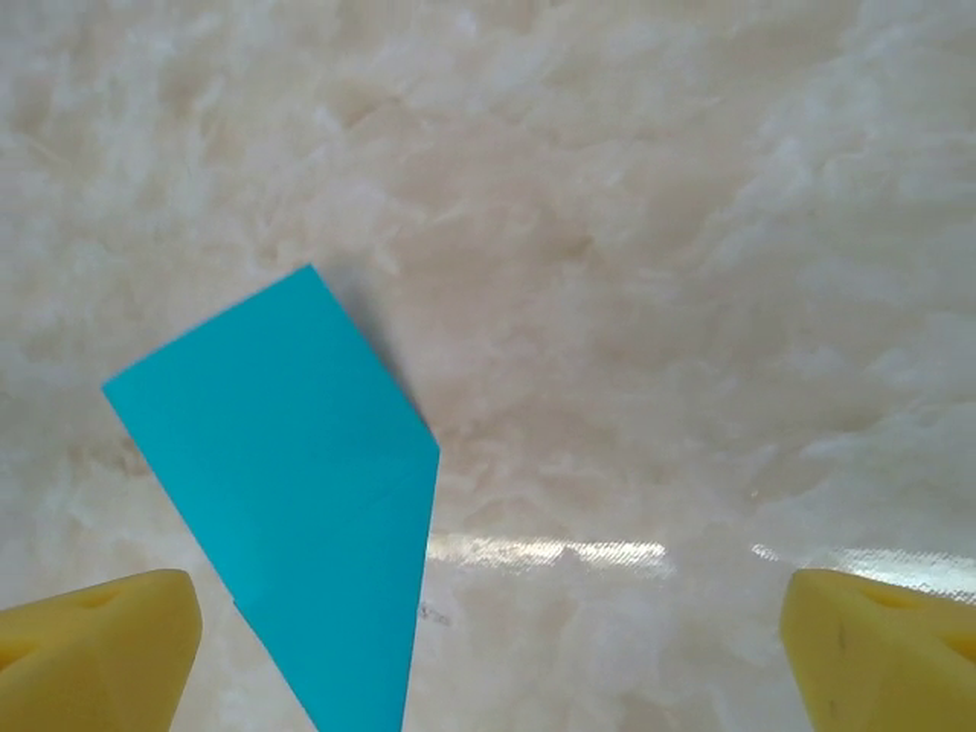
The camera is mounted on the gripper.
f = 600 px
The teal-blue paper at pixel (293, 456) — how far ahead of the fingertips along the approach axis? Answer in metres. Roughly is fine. 0.12 metres
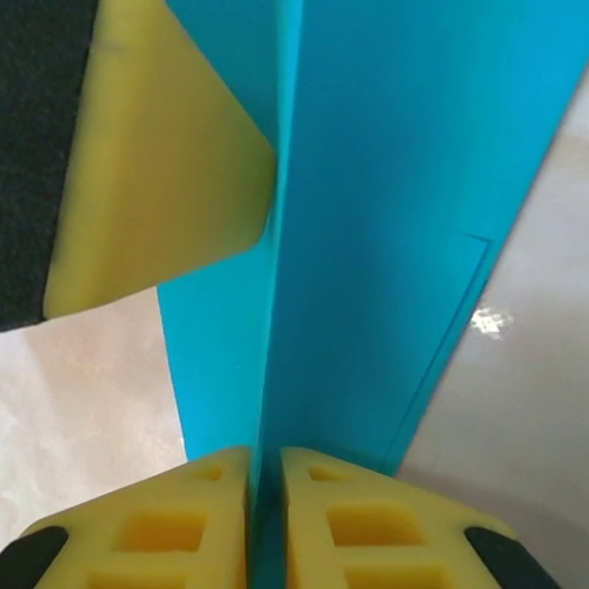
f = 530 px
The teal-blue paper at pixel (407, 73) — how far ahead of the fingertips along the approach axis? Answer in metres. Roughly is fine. 0.03 metres
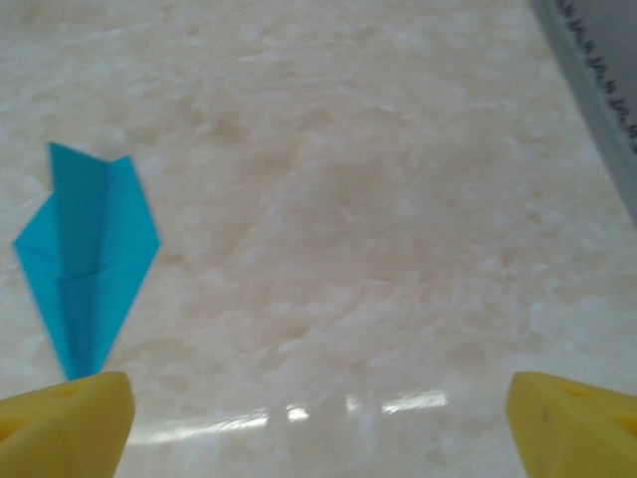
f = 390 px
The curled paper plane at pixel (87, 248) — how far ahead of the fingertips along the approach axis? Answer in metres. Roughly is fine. 0.22 metres
